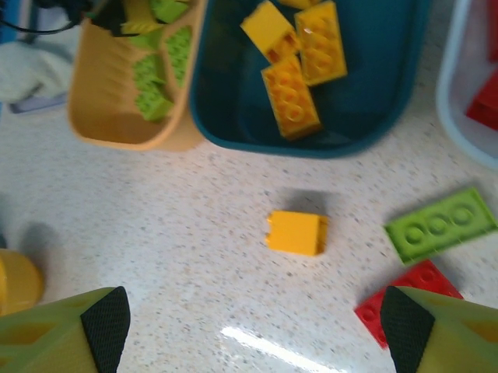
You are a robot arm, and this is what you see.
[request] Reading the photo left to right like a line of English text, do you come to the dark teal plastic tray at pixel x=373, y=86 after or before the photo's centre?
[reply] after
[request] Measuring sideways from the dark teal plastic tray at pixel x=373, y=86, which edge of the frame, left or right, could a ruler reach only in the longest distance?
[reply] left
